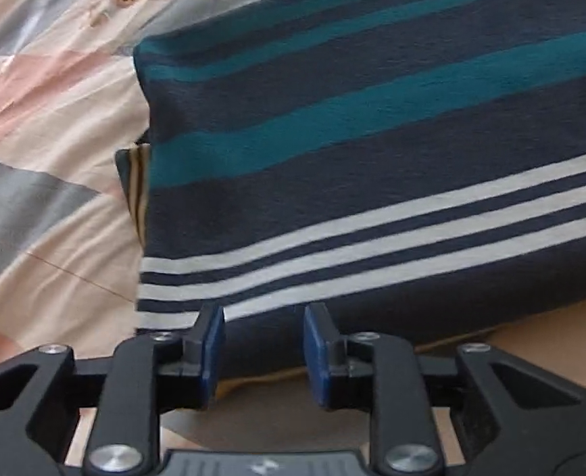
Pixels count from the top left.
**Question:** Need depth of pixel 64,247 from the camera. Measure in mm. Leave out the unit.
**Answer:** 314

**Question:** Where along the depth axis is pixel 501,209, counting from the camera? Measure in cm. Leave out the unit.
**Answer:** 21.3

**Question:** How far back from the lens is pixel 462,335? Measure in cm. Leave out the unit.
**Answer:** 20.2

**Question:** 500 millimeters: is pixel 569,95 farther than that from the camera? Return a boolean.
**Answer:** false

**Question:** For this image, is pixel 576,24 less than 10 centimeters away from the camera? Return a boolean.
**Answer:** false

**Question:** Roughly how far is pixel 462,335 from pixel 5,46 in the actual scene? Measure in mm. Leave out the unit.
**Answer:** 519

